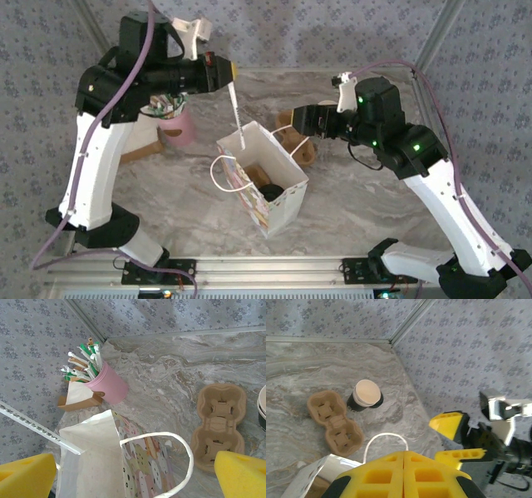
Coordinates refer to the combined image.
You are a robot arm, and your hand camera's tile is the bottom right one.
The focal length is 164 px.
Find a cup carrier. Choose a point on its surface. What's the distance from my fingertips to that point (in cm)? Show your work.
Where the fingertips would meet: at (403, 459), depth ≈ 9.3 cm
Cup carrier: at (334, 429), depth ≈ 50.0 cm
Ahead = object depth - fingertip depth = 50.0 - 9.3 = 40.7 cm
Right of the fingertips ≈ -20.5 cm
Down from the fingertips ≈ 6.1 cm
Distance = √(ahead² + right² + down²) = √(40.7² + (-20.5)² + 6.1²) = 46.0 cm
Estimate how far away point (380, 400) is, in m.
0.67
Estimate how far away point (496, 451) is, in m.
0.21
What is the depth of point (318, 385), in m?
0.57
